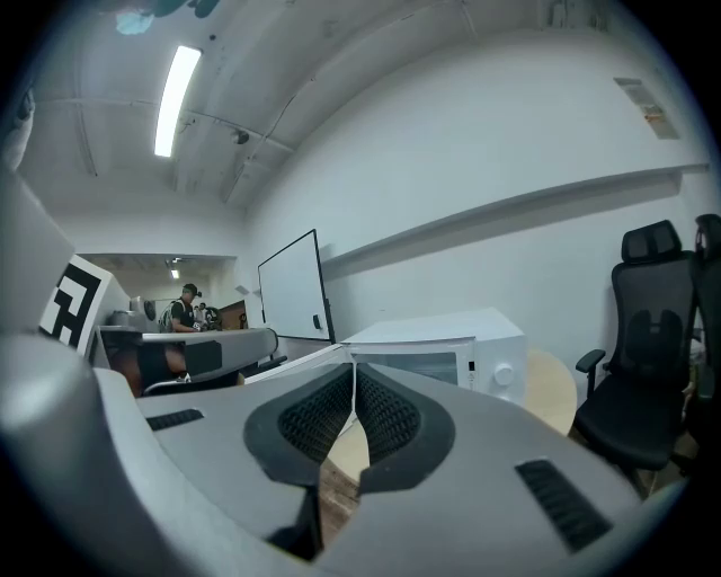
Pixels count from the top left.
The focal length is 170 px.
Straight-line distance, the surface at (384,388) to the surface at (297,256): 1.54 m.
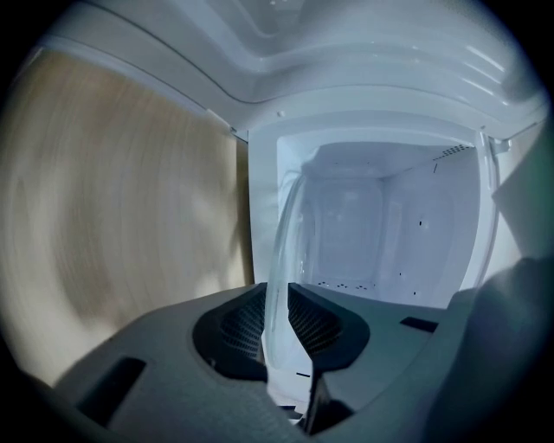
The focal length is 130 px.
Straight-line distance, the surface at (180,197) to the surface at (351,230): 0.35 m.
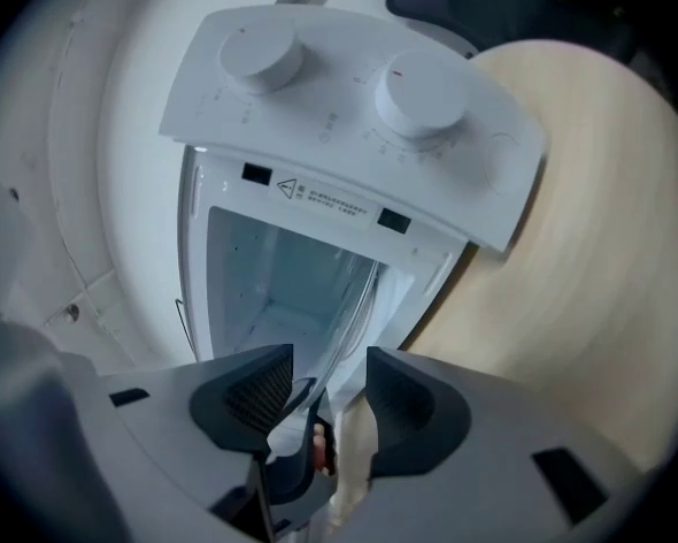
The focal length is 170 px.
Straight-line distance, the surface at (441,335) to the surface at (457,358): 0.03 m.
